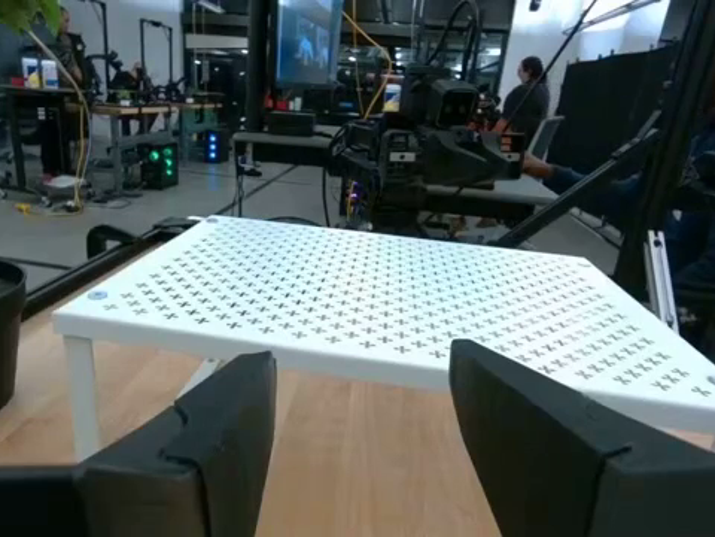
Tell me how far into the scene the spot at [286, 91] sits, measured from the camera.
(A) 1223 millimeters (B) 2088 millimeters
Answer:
A
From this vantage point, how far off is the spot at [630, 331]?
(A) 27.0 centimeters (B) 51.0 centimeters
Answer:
A
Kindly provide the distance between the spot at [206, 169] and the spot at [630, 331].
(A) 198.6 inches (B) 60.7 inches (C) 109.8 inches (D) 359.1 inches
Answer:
A
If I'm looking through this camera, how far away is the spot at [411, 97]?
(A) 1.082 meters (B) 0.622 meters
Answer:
B
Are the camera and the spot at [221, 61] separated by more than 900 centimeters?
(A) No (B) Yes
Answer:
A
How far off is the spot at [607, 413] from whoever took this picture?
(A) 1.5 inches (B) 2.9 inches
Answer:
B
